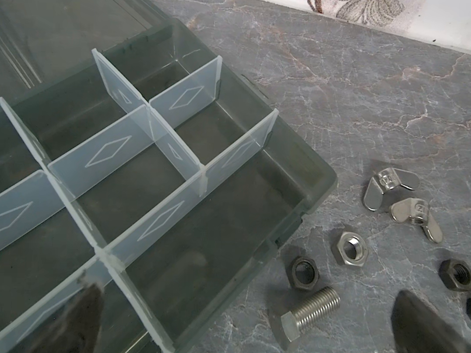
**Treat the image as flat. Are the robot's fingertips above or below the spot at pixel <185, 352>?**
above

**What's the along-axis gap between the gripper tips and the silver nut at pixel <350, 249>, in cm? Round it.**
11 centimeters

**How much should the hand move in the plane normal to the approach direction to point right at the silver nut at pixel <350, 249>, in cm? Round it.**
right by 9 centimeters / down by 10 centimeters

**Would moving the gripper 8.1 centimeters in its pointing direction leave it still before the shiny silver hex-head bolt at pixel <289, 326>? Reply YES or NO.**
NO

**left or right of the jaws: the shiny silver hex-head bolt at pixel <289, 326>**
right

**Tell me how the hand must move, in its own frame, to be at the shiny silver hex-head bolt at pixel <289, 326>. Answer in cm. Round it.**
right by 3 centimeters / down by 10 centimeters / forward by 6 centimeters

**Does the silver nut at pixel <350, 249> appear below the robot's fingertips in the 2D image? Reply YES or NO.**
NO

